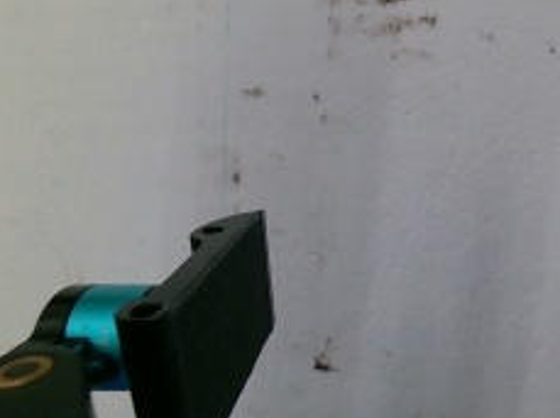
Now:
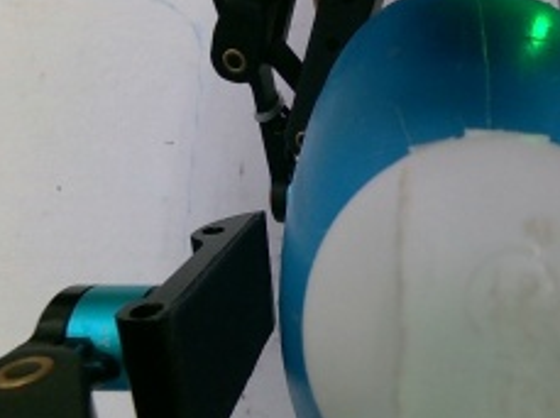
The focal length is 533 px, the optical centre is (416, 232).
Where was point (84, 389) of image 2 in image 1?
on the gripper
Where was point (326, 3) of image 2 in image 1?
out of view
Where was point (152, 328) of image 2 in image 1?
on the gripper
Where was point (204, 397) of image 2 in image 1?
on the gripper
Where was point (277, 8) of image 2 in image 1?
out of view
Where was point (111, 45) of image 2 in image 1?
out of view
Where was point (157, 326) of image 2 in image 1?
on the gripper
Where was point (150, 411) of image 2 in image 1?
on the gripper
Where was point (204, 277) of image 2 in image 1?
on the gripper
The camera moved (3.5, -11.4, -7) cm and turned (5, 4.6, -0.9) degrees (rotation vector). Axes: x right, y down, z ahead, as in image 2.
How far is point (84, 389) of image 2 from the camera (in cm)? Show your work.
Same point in image 1: it moves with the camera, so can't triangulate
Estimated depth ≈ 6.2 cm
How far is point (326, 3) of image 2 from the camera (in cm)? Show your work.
Same point in image 1: out of view, so can't triangulate
Estimated depth ≈ 14.6 cm
